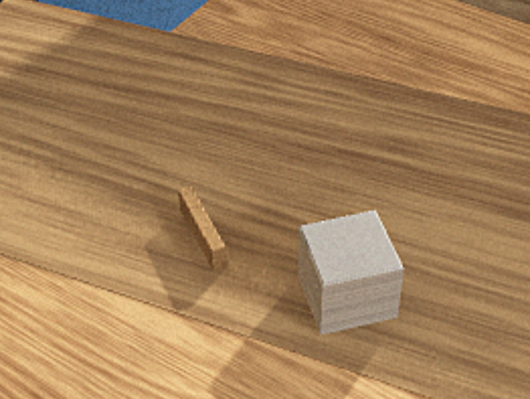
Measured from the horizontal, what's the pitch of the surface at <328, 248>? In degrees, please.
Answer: 0
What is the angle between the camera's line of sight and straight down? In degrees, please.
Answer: 44
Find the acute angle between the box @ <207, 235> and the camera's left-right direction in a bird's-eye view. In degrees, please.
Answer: 66
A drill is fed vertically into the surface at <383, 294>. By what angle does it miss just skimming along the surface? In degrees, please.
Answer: 0
